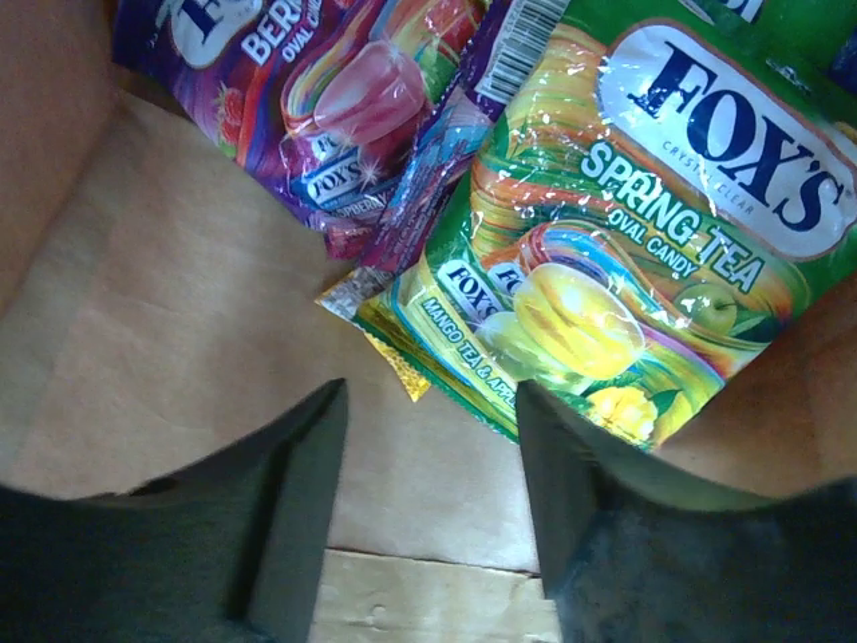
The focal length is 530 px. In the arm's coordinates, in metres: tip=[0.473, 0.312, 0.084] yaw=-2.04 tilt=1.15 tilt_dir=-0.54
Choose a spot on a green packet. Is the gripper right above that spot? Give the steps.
Green packet: at (652, 210)
Going straight down, the gripper lands at: (408, 418)
Error right in the image ≈ 0.070 m
Error up in the image ≈ 0.058 m
Image right, in the arm's axes = (cos(yaw), sin(yaw)) = (cos(-2.04), sin(-2.04)) = (-0.452, -0.892)
Image up, in the arm's axes = (-sin(yaw), cos(yaw)) = (0.892, -0.452)
Move = error right · image right + error up · image up = 0.070 · (-0.452, -0.892) + 0.058 · (0.892, -0.452) = (0.020, -0.089) m
Goal = tip + move = (0.473, 0.312) + (0.020, -0.089) = (0.493, 0.223) m
Length of the move = √(0.020² + (-0.089)²) = 0.091 m
Lined up (within 0.02 m)? 0.091 ≥ 0.02, so no
